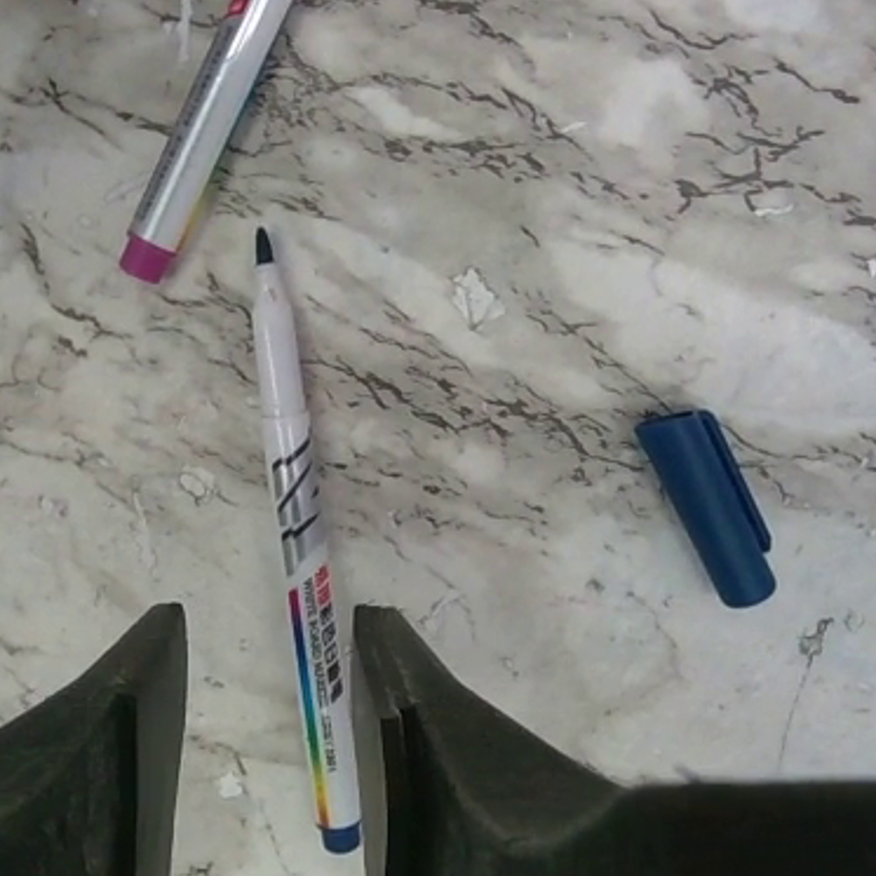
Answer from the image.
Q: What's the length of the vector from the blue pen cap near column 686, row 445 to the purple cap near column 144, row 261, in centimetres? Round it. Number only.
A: 11
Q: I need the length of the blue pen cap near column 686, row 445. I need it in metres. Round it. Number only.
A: 0.04
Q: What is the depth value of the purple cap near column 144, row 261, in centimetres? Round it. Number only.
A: 18
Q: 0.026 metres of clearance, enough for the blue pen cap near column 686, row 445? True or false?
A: True.
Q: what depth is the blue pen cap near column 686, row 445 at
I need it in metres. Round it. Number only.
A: 0.17
